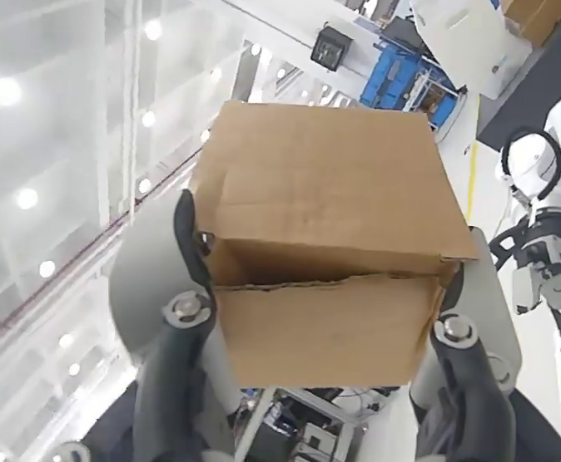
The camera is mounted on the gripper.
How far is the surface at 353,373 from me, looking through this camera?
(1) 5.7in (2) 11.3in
(1)
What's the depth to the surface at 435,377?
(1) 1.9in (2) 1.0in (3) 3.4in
(3)
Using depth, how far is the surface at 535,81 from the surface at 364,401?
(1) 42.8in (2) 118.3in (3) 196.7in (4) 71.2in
(2)
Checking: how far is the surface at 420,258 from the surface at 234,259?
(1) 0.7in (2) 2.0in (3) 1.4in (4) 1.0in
(2)
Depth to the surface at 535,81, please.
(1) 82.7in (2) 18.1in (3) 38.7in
(3)
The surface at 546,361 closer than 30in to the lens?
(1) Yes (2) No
(2)
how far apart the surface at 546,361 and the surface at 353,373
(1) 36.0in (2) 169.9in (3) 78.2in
(3)
